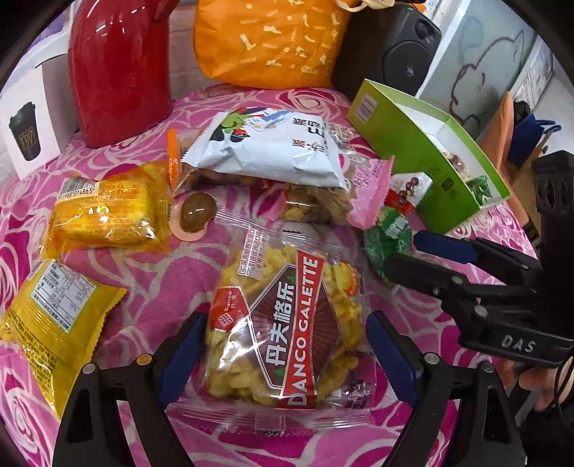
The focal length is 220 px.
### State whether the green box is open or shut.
It is open.

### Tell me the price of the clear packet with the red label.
The photo doesn't show a price for that packet, so I can't tell.

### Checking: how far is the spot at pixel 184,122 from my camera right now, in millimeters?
194

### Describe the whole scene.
Several snack packets in clear, yellow, white and pink wrapping lie on a pink and white patterned cloth, with a black gripper reaching in from the right. A green box sits at the upper right, and a red container and an orange bag stand at the back.

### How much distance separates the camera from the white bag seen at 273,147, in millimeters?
113

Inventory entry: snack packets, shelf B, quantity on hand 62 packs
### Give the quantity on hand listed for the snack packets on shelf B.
62 packs

